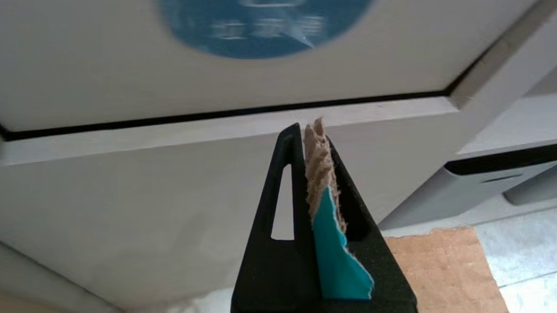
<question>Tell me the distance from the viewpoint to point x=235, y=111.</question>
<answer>20.8 centimeters</answer>
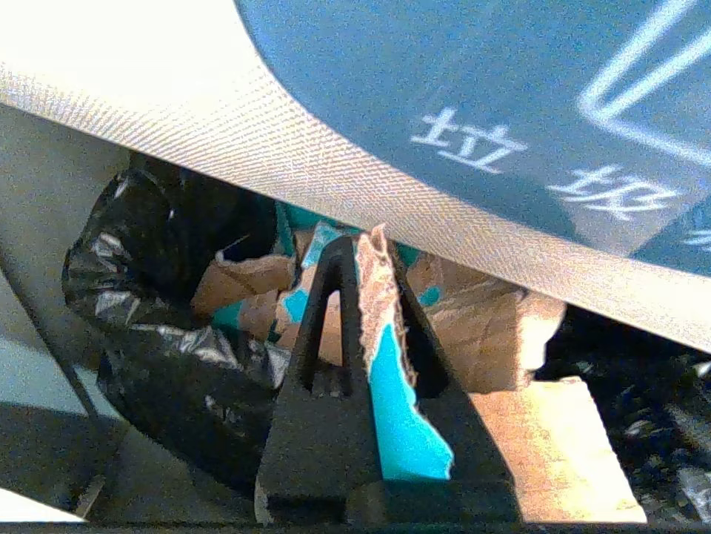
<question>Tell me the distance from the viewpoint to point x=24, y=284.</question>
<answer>29.8 centimeters</answer>
